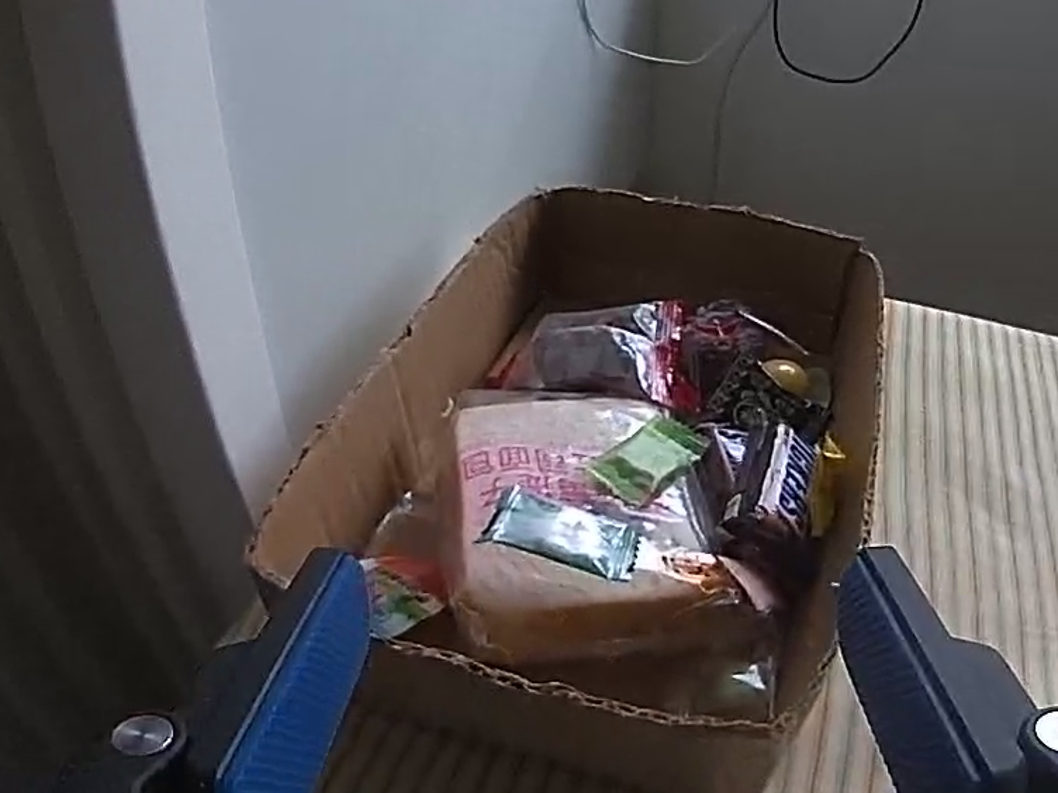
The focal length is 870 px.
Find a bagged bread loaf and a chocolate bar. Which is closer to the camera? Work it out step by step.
Bagged bread loaf: pixel (528, 594), depth ≈ 25.1 cm
Chocolate bar: pixel (777, 480), depth ≈ 29.2 cm
Comparison: 25.1 < 29.2
Closer: bagged bread loaf
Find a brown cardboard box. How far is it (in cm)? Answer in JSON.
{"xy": [594, 726], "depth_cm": 20.4}
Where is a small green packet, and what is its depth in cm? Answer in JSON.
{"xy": [650, 459], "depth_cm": 29.6}
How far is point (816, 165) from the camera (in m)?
0.818
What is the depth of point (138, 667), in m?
0.406
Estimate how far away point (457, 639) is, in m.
0.269
